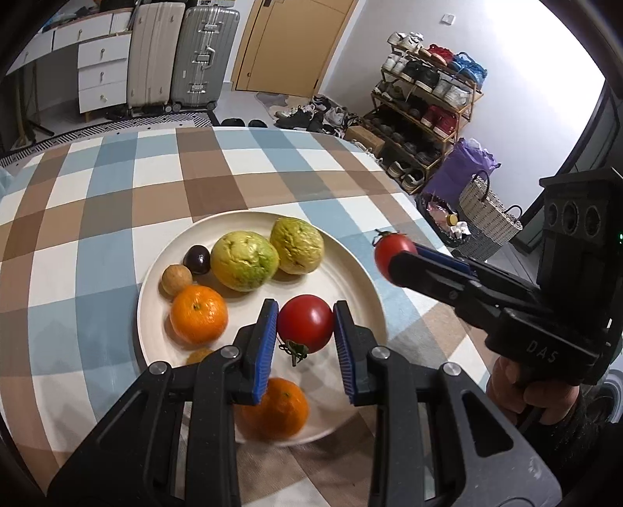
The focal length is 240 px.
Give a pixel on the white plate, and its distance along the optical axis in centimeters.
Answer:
(350, 273), 26.1 centimeters

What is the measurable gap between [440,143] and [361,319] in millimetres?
1785

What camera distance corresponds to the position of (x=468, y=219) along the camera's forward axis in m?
1.013

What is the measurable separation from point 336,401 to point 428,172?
1.709 m

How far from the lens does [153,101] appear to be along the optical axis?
4.179ft

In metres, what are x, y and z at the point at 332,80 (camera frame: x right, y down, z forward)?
(0.321, -1.946, 2.348)

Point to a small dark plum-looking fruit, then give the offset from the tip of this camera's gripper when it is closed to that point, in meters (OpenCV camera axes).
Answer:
(197, 259), offset (-0.096, -0.022, 0.068)

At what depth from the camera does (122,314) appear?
165mm

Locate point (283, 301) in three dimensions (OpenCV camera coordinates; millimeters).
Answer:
(-21, 56, 232)

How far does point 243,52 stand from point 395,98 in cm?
149.0

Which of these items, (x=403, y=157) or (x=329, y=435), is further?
(x=403, y=157)

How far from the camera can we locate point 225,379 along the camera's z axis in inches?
2.54

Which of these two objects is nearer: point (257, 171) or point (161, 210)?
point (161, 210)

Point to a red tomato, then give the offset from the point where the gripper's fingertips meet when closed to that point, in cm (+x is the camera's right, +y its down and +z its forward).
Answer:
(306,322), offset (0.1, 0.2, -2.2)

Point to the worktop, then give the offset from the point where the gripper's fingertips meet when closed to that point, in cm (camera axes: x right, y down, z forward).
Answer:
(116,218), offset (-22.4, -6.6, 8.8)

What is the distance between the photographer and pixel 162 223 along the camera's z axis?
0.790 ft

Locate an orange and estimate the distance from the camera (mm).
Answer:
(198, 314), 159 mm

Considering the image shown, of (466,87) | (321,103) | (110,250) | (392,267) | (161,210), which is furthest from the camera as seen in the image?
(321,103)

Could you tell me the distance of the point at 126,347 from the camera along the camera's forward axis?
0.149 m

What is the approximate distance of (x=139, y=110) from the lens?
4.134 feet

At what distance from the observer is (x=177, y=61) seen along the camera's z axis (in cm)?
111.0

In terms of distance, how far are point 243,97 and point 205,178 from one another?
2147 millimetres
